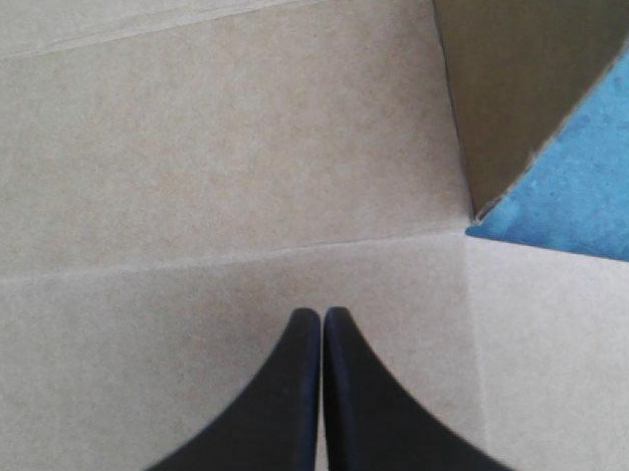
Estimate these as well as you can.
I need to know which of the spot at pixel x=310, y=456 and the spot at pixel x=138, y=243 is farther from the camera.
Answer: The spot at pixel x=138, y=243.
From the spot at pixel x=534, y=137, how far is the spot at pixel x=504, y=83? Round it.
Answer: 2 centimetres.
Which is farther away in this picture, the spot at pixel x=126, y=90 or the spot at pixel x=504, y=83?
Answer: The spot at pixel x=126, y=90.
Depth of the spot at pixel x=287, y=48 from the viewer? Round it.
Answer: 18 centimetres.
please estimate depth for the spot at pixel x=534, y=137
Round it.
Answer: 11 centimetres.
